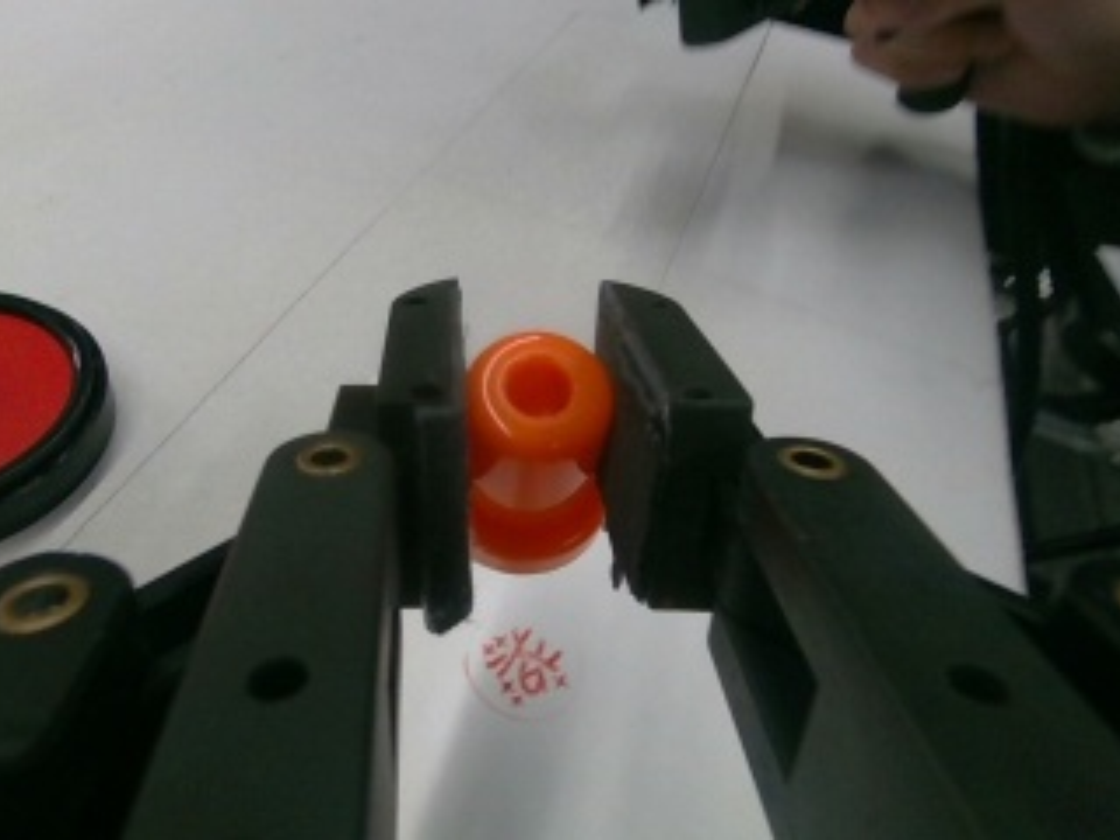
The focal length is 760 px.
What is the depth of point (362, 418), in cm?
8.5
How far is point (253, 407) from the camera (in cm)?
18.6
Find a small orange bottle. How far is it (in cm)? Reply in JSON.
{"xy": [540, 397], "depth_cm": 9.8}
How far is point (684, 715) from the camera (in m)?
0.150
